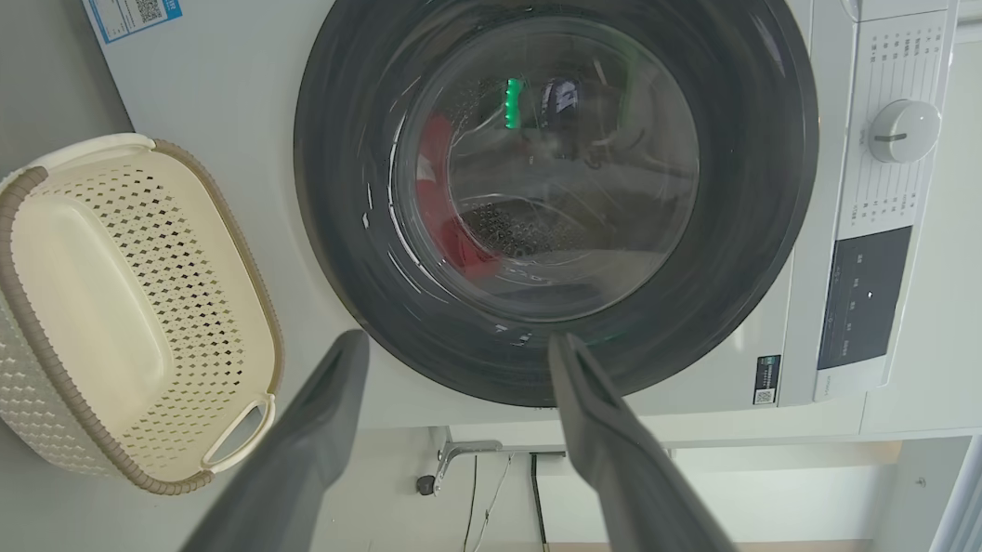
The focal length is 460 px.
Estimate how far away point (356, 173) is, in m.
0.445
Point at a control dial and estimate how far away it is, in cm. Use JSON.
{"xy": [904, 131], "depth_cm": 33.7}
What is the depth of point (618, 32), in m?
0.395
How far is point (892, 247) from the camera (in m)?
0.390
